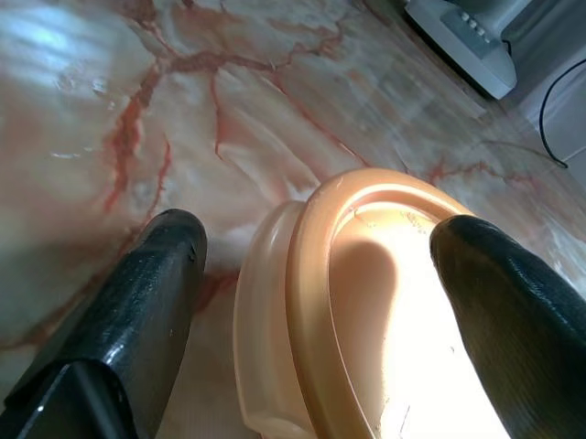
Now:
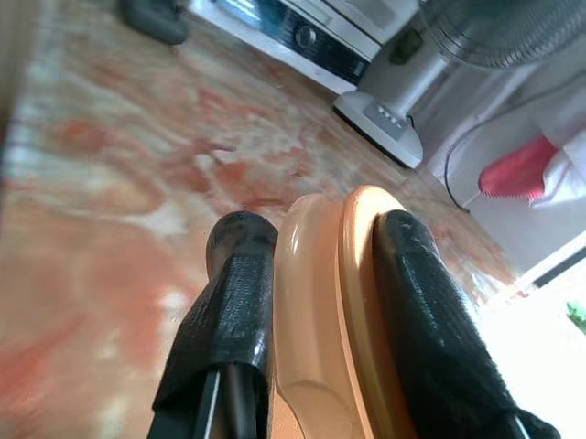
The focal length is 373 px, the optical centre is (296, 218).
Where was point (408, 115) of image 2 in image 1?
[506, 39]
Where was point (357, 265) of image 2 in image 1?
moved
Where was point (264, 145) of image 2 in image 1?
[276, 11]
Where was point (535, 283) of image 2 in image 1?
out of view
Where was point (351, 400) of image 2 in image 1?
moved
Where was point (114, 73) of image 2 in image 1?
out of view
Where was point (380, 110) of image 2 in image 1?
[465, 17]
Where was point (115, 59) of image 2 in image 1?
out of view
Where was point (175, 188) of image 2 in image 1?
[83, 3]
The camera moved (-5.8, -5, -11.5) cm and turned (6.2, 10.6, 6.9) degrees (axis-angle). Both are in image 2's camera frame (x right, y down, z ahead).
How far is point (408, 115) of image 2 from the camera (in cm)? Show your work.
Match in image 1: (506, 39)
Lens distortion: small
Corrected for the turn = (506, 39) rotated by (-6.2, -10.6, -6.9) degrees = (399, 80)
Shift in y = 80 - 115 = -35 px
Pixels from centre = 80 - 218 = -138 px
Depth = (focal length × move down - pixels from centre × move ahead) / shift = (373 × (-5) - (-138) × (-11.5)) / (-35) = (-1865 - 1587) / (-35) = -3452 / (-35) = 98.6 cm
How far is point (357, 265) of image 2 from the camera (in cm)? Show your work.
Match in image 1: it moved, so can't triangulate
Depth ≈ 7.4 cm
